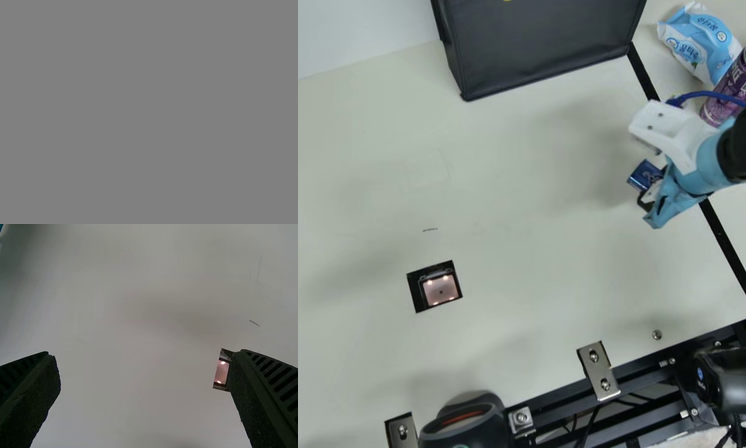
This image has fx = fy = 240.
straight-line distance the scanner at x=221, y=371 to the spot at pixel x=115, y=447: 7 inches
the spot at pixel x=150, y=315 distance from viewpoint: 13 inches
farther target (the spot at pixel x=99, y=393, the scanner at x=221, y=371): the scanner at x=221, y=371
